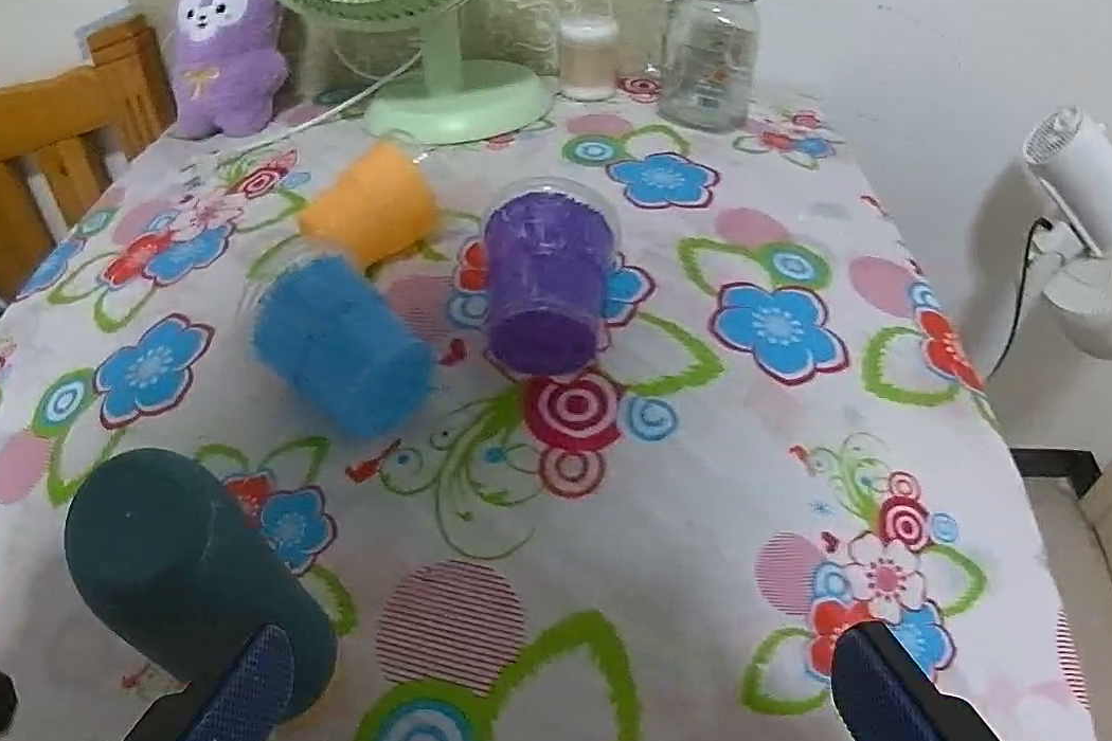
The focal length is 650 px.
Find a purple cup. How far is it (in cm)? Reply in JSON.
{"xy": [551, 242], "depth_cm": 30.2}
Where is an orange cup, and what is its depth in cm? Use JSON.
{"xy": [380, 210], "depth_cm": 35.5}
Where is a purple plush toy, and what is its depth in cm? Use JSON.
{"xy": [227, 66], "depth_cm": 49.7}
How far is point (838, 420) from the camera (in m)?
0.309
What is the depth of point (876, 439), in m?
0.302
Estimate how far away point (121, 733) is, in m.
0.206
